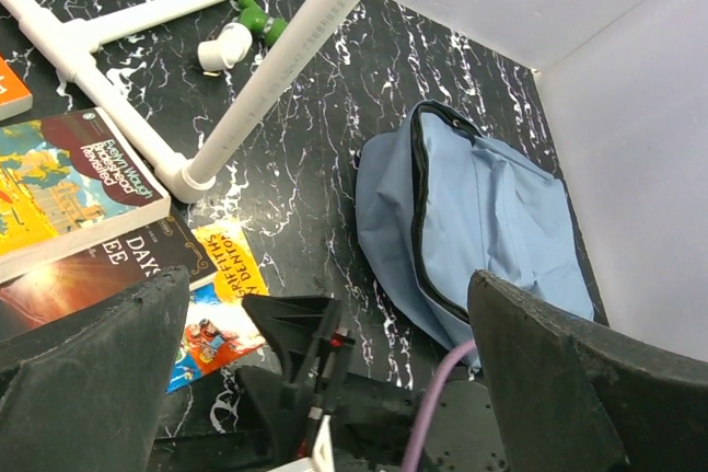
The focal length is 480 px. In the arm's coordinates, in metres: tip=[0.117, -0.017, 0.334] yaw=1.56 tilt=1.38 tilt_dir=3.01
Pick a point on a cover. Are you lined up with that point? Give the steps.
Cover: at (221, 333)
Where the gripper would land if lowered vertically: (119, 393)
Gap right in the picture ≈ 0.074 m
Gap up in the picture ≈ 0.056 m
Picture right, in the arm's axes = (cos(yaw), sin(yaw)) = (cos(1.56), sin(1.56)) = (0.011, 1.000)
Picture up, in the arm's axes = (-sin(yaw), cos(yaw)) = (-1.000, 0.011)
Move = gap right * picture right + gap up * picture up = 0.074 * (0.011, 1.000) + 0.056 * (-1.000, 0.011) = (-0.055, 0.075) m
New position = tip + move = (0.117, -0.017) + (-0.055, 0.075) = (0.062, 0.058) m
Distance to move = sqrt((-0.055)^2 + 0.075^2) = 0.093 m
Lined up (within 0.02 m)? 0.093 >= 0.02, so no
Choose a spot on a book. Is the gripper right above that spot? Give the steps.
Book: at (9, 196)
Where the gripper would land if lowered vertically: (119, 393)
Gap right in the picture ≈ -0.116 m
Gap up in the picture ≈ 0.134 m
Picture right, in the arm's axes = (cos(yaw), sin(yaw)) = (cos(1.56), sin(1.56)) = (0.011, 1.000)
Picture up, in the arm's axes = (-sin(yaw), cos(yaw)) = (-1.000, 0.011)
Move = gap right * picture right + gap up * picture up = -0.116 * (0.011, 1.000) + 0.134 * (-1.000, 0.011) = (-0.135, -0.115) m
New position = tip + move = (0.117, -0.017) + (-0.135, -0.115) = (-0.018, -0.132) m
Distance to move = sqrt((-0.135)^2 + (-0.115)^2) = 0.177 m
Lined up (within 0.02 m)? 0.177 >= 0.02, so no
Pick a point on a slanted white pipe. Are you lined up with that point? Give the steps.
Slanted white pipe: at (299, 52)
Where the gripper would land if lowered vertically: (119, 393)
Gap right in the picture ≈ 0.025 m
Gap up in the picture ≈ 0.184 m
Picture right, in the arm's axes = (cos(yaw), sin(yaw)) = (cos(1.56), sin(1.56)) = (0.011, 1.000)
Picture up, in the arm's axes = (-sin(yaw), cos(yaw)) = (-1.000, 0.011)
Move = gap right * picture right + gap up * picture up = 0.025 * (0.011, 1.000) + 0.184 * (-1.000, 0.011) = (-0.184, 0.027) m
New position = tip + move = (0.117, -0.017) + (-0.184, 0.027) = (-0.067, 0.010) m
Distance to move = sqrt((-0.184)^2 + 0.027^2) = 0.186 m
Lined up (within 0.02 m)? 0.186 >= 0.02, so no
